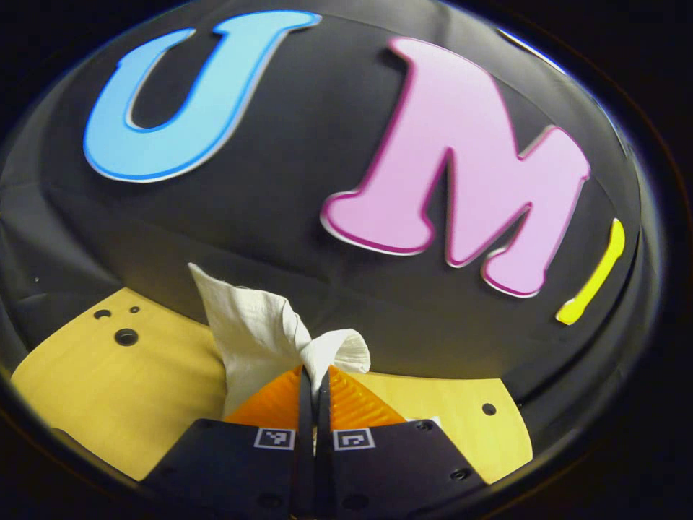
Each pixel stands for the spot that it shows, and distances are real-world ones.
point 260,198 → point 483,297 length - 12.2 inches
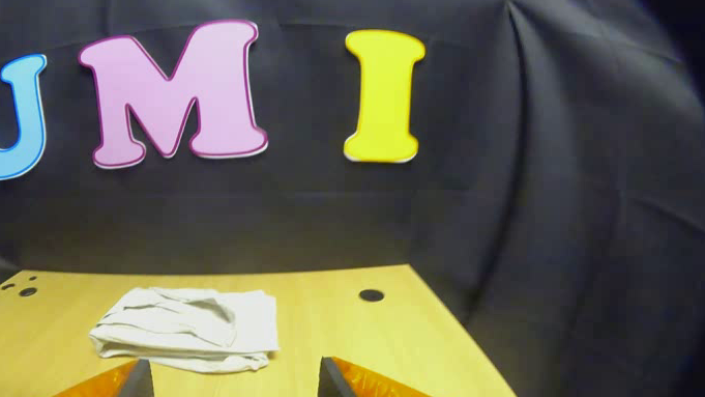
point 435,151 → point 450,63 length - 9.1 inches
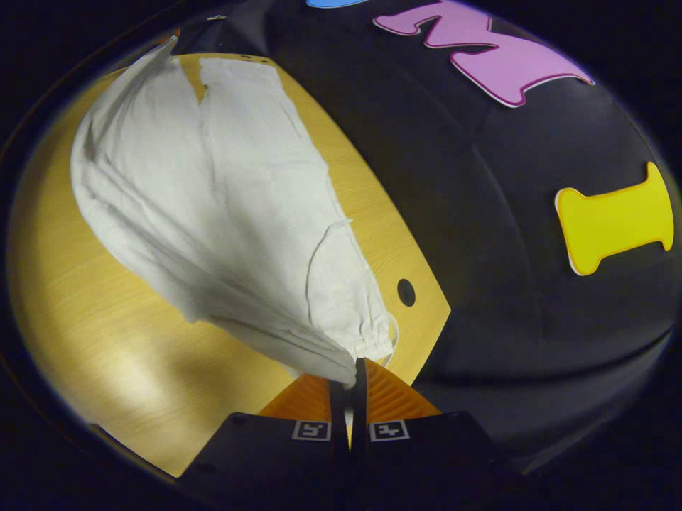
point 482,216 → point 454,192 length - 2.5 inches
